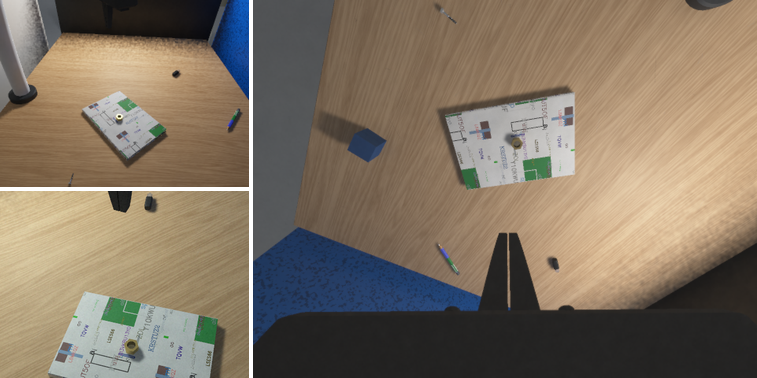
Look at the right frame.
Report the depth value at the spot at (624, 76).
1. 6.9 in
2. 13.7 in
2
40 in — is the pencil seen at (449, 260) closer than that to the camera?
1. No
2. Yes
2
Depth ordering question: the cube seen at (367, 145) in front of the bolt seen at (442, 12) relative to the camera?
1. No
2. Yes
1
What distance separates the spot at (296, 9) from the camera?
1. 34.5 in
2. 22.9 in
1
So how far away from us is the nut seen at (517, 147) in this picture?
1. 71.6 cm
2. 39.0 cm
2
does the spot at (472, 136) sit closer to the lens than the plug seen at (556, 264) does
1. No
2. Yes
2
